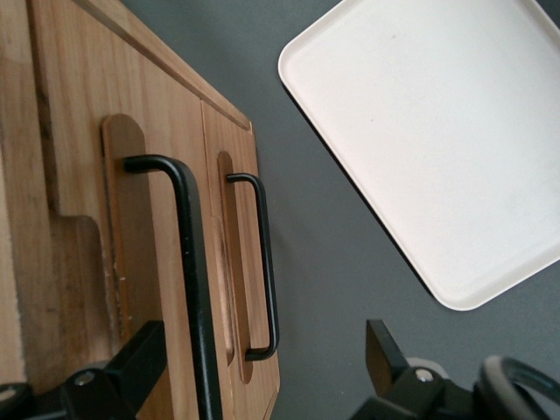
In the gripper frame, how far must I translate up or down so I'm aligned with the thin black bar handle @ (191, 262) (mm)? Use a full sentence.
The tool-frame vertical offset from the gripper line to the thin black bar handle @ (191, 262) comes out to 28 mm up.
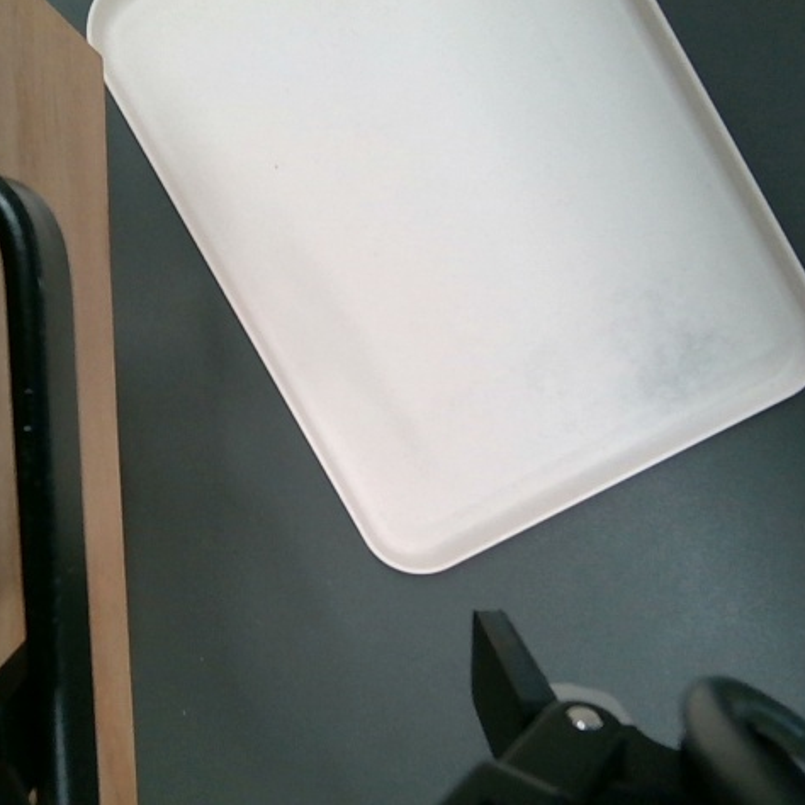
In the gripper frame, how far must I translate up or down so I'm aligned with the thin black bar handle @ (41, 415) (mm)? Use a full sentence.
The tool-frame vertical offset from the gripper line to the thin black bar handle @ (41, 415) comes out to 55 mm up.
